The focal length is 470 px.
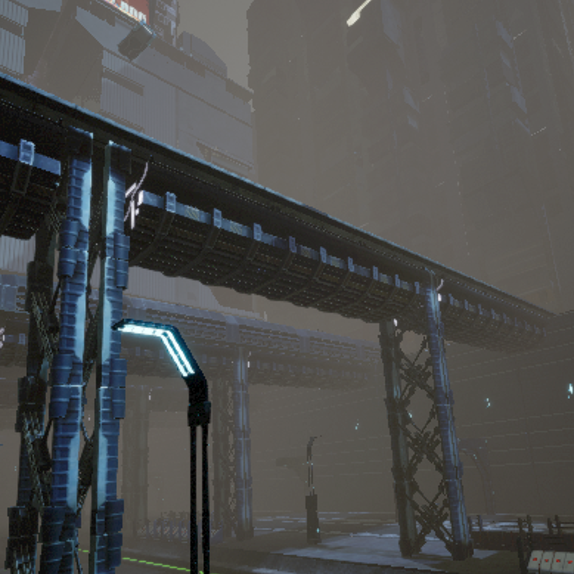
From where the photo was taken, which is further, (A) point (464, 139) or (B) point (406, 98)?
(B) point (406, 98)

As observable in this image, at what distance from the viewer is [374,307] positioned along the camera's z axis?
1914 centimetres

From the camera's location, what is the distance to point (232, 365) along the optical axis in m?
32.9

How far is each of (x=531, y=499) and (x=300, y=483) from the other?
22.1m

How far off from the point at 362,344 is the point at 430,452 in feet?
67.2

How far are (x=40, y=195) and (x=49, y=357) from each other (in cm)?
368

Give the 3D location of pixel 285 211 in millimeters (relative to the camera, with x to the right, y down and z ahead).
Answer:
(85, -2314, 15934)

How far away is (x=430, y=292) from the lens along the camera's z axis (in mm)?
20075

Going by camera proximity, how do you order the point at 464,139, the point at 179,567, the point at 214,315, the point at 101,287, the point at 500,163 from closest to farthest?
the point at 101,287, the point at 179,567, the point at 214,315, the point at 500,163, the point at 464,139

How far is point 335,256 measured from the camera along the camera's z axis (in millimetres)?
17131

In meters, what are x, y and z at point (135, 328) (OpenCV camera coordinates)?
(-1.53, 0.47, 5.13)

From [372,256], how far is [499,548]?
42.9ft

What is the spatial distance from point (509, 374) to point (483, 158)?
89.7 ft

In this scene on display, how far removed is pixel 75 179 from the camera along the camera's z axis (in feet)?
38.8

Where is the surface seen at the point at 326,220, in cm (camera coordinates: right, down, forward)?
(147, -214, 1646)

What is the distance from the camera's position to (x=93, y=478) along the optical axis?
994 cm

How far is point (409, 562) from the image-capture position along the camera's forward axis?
1679 cm

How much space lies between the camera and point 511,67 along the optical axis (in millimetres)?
51429

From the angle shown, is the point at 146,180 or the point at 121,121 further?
the point at 121,121

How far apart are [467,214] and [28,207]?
4838 cm

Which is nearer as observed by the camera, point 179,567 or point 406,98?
point 179,567

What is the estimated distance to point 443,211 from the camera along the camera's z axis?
180 feet

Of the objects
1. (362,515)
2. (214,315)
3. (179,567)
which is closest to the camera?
(179,567)
